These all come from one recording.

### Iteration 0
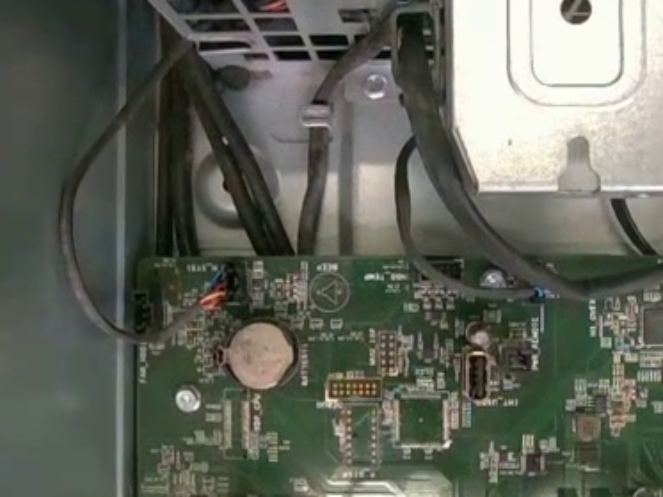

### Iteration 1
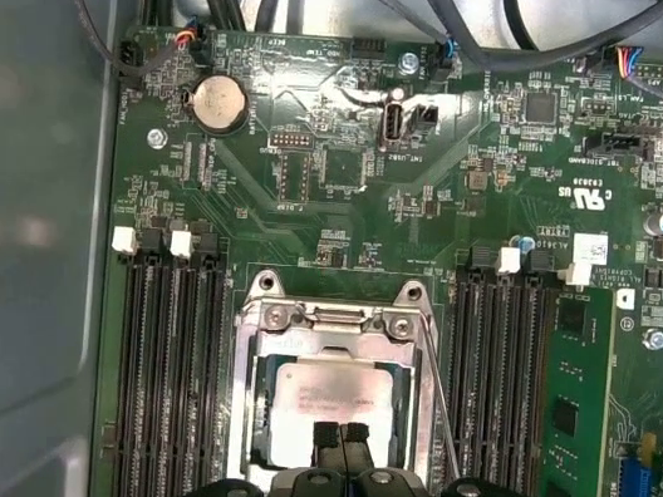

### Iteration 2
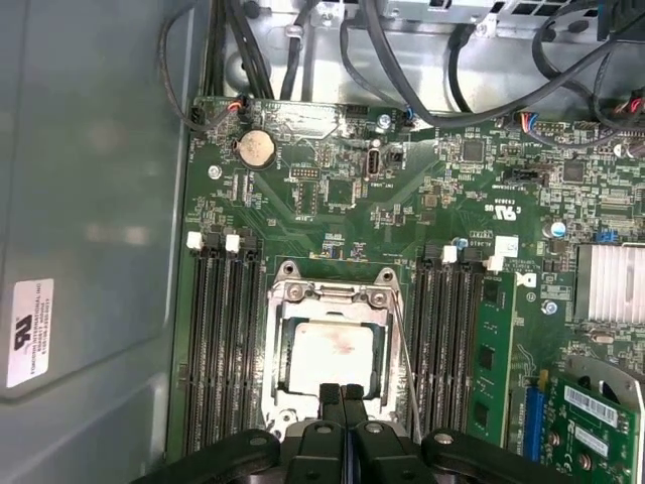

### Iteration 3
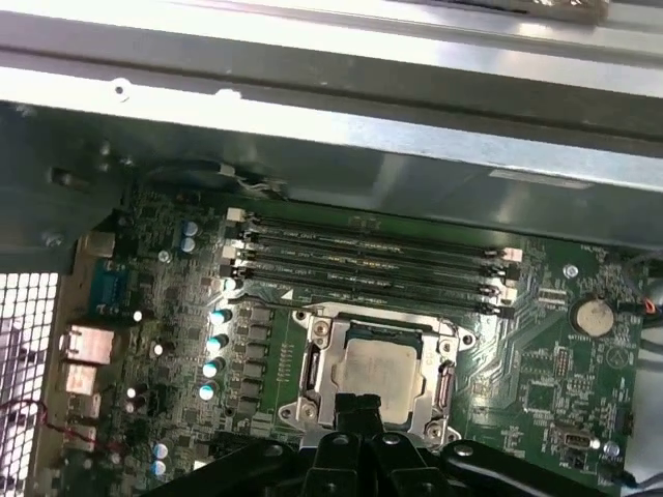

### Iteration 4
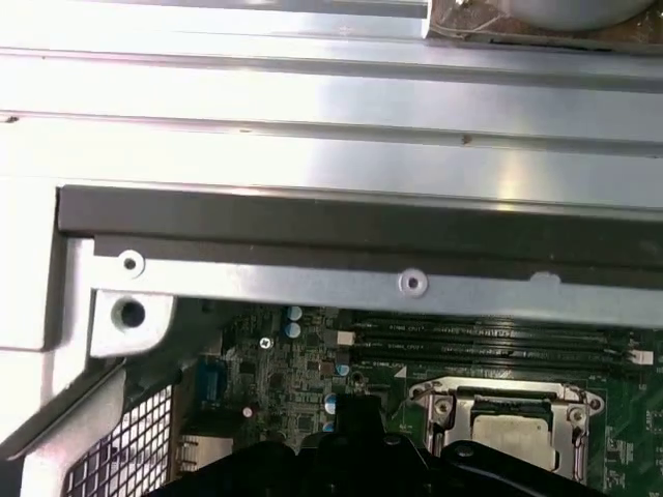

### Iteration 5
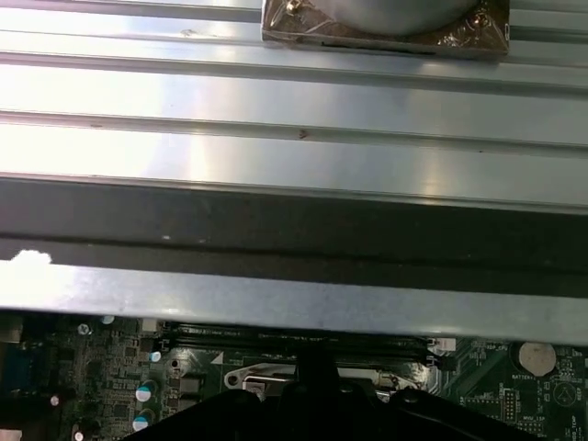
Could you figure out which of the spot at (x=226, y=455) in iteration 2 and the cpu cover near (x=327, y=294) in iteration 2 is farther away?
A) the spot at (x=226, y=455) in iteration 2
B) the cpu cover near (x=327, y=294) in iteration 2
B) the cpu cover near (x=327, y=294) in iteration 2

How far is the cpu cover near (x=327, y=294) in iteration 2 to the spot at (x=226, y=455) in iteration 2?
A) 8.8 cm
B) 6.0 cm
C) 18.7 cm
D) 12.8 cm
D) 12.8 cm

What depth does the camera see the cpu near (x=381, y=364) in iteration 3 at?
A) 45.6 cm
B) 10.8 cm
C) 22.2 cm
C) 22.2 cm

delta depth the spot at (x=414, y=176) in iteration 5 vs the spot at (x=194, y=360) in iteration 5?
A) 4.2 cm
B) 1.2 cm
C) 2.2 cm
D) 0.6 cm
A) 4.2 cm

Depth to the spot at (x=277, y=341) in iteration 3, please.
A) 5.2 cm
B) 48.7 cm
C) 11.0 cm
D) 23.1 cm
D) 23.1 cm

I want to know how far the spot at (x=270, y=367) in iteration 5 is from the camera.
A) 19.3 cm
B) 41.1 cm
A) 19.3 cm

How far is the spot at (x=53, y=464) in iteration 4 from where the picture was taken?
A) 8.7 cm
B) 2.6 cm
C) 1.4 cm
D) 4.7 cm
A) 8.7 cm

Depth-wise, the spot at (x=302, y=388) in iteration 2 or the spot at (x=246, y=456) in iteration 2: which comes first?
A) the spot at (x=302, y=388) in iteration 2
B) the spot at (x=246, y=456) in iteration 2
B) the spot at (x=246, y=456) in iteration 2

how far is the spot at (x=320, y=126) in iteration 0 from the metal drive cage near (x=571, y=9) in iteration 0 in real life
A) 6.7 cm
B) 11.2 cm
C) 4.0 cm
B) 11.2 cm

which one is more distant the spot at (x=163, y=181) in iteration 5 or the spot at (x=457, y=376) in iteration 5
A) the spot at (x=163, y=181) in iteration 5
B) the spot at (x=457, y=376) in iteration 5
A) the spot at (x=163, y=181) in iteration 5

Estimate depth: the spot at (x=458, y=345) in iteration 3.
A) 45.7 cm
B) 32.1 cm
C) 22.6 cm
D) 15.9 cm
C) 22.6 cm

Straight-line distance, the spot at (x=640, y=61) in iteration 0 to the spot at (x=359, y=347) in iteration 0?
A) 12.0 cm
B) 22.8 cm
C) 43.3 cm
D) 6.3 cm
A) 12.0 cm

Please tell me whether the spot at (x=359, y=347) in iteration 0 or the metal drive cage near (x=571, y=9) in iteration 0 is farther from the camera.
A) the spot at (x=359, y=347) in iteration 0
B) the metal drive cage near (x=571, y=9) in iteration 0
A) the spot at (x=359, y=347) in iteration 0

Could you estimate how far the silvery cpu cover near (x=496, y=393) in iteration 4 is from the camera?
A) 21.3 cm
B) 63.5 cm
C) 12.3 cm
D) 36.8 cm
A) 21.3 cm

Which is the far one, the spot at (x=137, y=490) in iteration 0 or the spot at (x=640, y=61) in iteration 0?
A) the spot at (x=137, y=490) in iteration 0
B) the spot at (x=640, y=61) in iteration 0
A) the spot at (x=137, y=490) in iteration 0

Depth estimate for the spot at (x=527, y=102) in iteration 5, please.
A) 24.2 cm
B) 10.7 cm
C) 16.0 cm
A) 24.2 cm

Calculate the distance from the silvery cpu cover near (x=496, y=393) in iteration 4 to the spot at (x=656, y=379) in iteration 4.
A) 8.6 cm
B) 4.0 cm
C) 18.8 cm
A) 8.6 cm

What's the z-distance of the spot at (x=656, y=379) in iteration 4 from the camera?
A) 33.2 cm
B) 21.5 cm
B) 21.5 cm

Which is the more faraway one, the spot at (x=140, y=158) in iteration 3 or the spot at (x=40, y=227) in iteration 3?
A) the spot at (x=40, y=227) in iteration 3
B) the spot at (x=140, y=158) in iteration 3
B) the spot at (x=140, y=158) in iteration 3

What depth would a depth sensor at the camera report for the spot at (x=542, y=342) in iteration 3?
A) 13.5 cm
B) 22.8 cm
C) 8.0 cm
B) 22.8 cm

